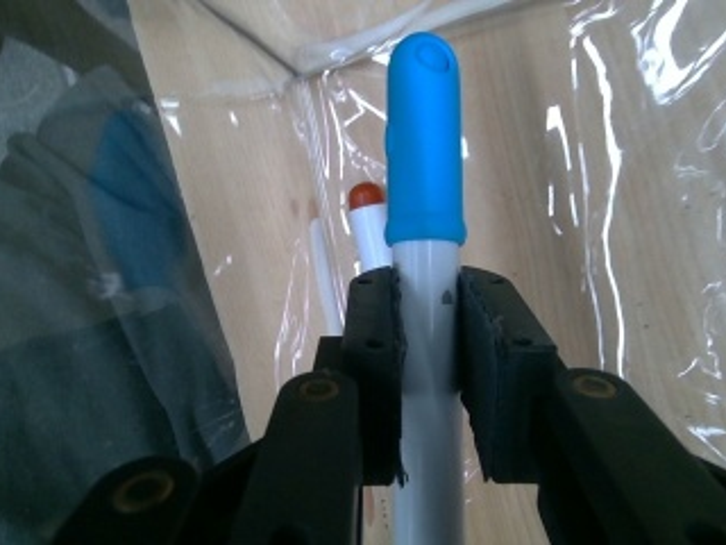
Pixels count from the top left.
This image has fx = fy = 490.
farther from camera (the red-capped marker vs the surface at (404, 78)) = the red-capped marker
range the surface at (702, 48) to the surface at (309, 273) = 16.7cm
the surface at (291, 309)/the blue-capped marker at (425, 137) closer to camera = the blue-capped marker at (425, 137)
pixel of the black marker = not found
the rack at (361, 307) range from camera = rack not visible
